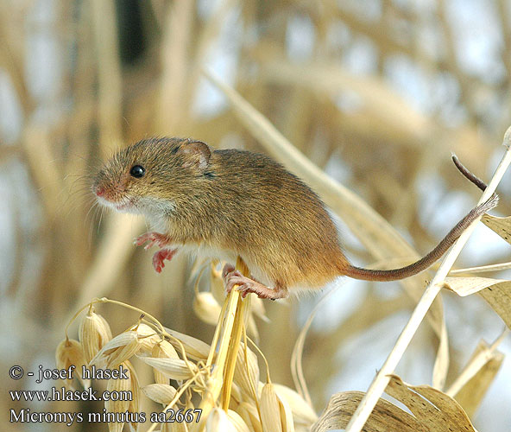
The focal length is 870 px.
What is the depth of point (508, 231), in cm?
18.1
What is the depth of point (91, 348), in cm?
17.6
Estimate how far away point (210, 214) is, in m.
0.212
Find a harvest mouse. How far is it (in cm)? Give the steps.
Location: (241, 213)
Edge pixels: (99, 175), (427, 265)
Apparent span = sqrt((427 - 99)^2 + (265 - 175)^2) = 340 px
Actual span ≈ 8.2 cm
Distance from the camera = focal length * actual span / apparent span = 870 * 8.2 / 340 = 21.0 cm
